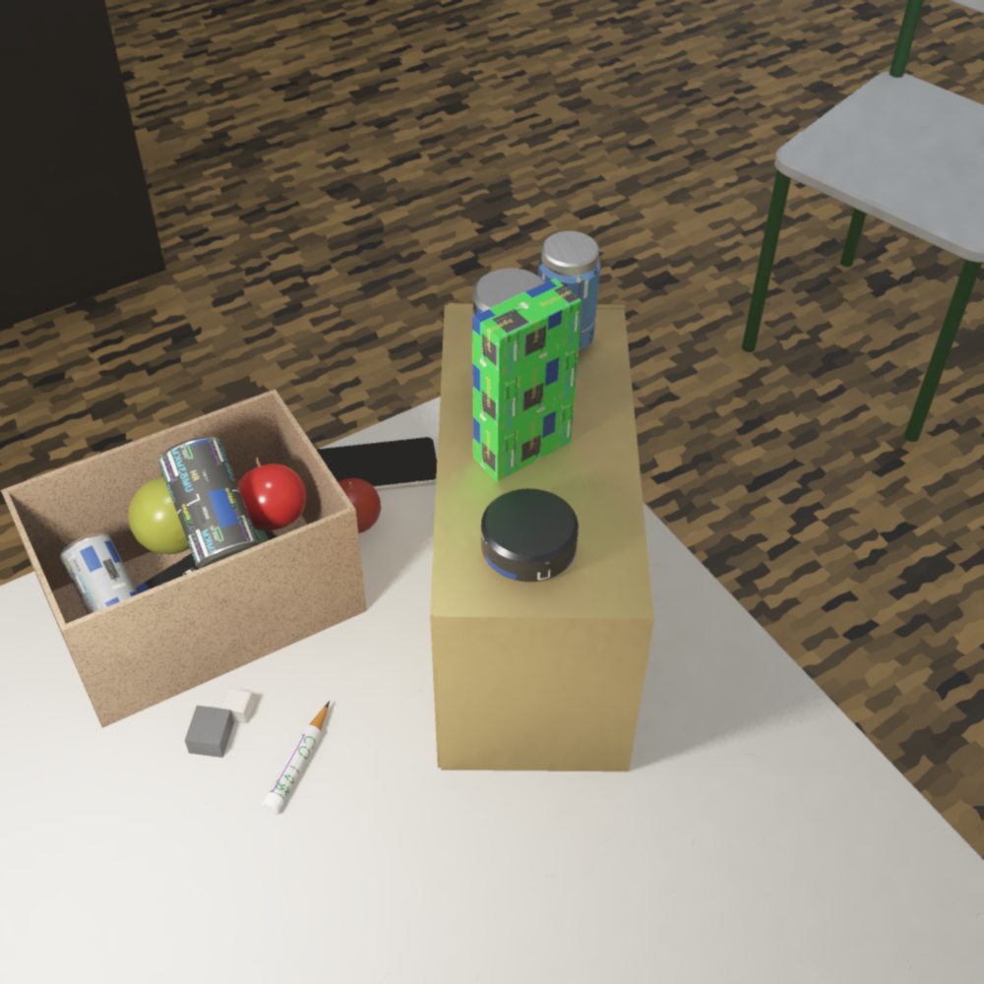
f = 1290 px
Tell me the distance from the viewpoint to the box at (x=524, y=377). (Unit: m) roughly 1.12 m
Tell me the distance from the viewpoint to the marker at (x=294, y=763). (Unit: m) roughly 1.27 m
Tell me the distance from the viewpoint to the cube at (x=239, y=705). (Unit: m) roughly 1.31 m
